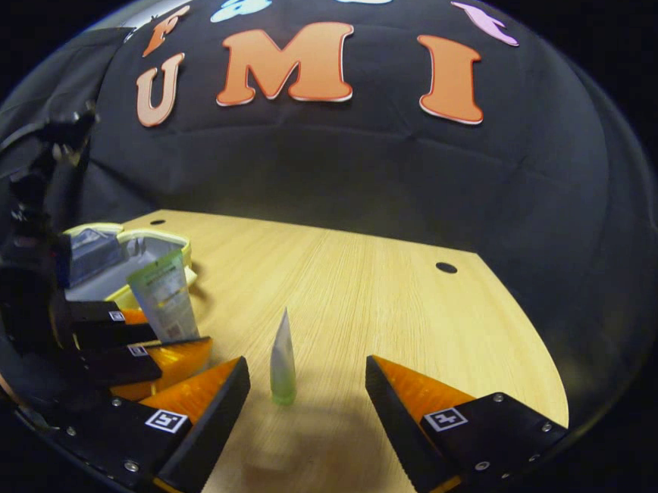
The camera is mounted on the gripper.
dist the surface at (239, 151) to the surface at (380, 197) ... 41.4 centimeters
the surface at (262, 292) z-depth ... 38.3 centimeters
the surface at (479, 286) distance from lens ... 45.4 centimeters
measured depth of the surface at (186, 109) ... 53.9 centimeters
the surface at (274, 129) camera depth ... 55.3 centimeters
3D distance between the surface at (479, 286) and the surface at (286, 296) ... 40.9 centimeters
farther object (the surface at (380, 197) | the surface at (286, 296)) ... the surface at (380, 197)
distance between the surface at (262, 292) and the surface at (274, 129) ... 46.9 centimeters
